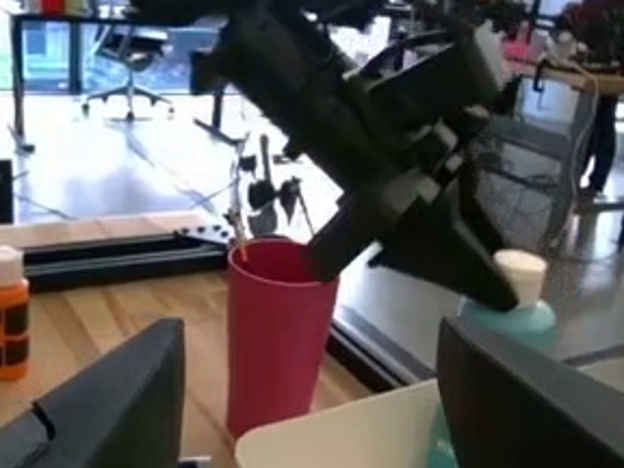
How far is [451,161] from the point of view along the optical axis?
1.272ft

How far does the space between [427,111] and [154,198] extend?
3183 mm

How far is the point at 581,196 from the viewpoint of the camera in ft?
11.27

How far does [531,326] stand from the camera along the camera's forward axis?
1.250 ft

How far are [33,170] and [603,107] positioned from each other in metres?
2.84

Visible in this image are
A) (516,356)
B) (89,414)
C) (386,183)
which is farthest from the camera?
(386,183)

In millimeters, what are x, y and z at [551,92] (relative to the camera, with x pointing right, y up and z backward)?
(1122, 671, -3404)

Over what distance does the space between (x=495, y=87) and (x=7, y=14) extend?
410.9 cm

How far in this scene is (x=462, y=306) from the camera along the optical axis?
395 millimetres

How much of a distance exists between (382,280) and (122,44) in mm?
2601

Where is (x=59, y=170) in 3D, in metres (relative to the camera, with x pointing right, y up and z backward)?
(-1.351, 0.344, -3.678)

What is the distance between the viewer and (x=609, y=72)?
10.641 feet

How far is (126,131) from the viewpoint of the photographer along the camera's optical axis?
454.1cm

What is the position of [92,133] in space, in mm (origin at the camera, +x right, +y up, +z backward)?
(-1402, 643, -4394)

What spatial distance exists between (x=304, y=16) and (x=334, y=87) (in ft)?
0.14

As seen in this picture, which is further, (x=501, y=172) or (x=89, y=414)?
(x=501, y=172)

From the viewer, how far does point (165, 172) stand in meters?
3.83

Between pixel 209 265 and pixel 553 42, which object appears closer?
pixel 209 265

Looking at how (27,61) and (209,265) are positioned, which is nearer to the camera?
(209,265)

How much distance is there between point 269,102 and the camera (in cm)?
37.8

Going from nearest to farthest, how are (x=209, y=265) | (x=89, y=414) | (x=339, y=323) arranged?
(x=89, y=414) < (x=339, y=323) < (x=209, y=265)

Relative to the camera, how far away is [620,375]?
2.40 metres

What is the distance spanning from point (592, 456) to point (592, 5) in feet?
12.36
